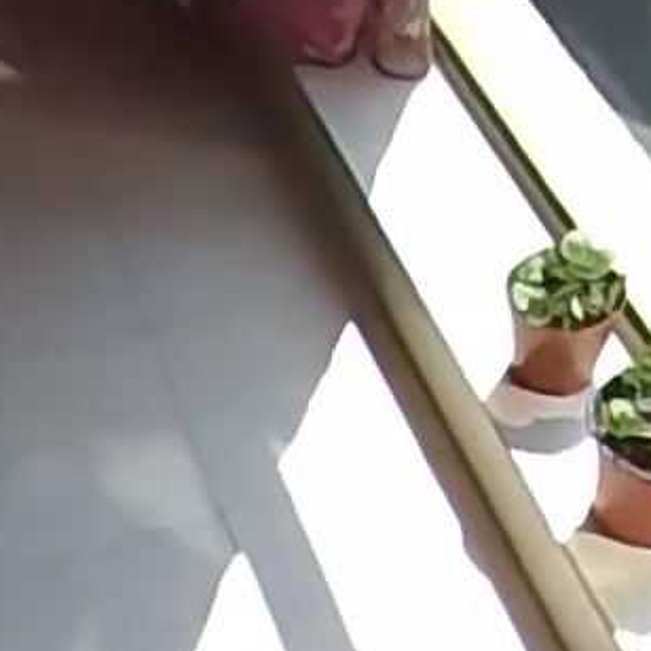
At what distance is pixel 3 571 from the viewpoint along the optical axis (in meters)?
1.510

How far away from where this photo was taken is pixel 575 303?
4.655ft

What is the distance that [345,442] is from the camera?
1.605 metres

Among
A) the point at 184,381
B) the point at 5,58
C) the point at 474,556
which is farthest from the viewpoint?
the point at 5,58

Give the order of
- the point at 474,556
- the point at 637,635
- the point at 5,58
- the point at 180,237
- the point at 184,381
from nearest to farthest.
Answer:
the point at 637,635
the point at 474,556
the point at 184,381
the point at 180,237
the point at 5,58

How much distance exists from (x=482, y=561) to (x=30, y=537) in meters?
0.489

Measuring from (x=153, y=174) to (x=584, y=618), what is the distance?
918 mm

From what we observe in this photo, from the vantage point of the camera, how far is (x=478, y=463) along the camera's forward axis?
1497 millimetres

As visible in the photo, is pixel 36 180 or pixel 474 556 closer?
pixel 474 556

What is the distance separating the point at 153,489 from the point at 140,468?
35 mm

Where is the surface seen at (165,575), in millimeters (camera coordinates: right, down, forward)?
(-169, 265, 1510)

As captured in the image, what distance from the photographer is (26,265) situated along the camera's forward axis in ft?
6.137

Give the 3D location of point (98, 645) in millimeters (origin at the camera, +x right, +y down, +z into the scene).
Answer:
(-231, 324, 1438)

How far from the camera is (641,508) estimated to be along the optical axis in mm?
1331

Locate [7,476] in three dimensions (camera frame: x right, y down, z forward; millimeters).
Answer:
(-358, 170, 1617)

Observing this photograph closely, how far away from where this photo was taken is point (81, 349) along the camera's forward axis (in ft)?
5.723

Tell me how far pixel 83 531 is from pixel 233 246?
46.2 centimetres

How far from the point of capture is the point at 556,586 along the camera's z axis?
1368 mm

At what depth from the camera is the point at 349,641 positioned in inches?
56.72

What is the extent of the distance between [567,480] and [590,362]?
13.3 cm

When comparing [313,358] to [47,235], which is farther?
[47,235]

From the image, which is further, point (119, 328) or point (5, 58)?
point (5, 58)

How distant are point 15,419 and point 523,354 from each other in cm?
60.1
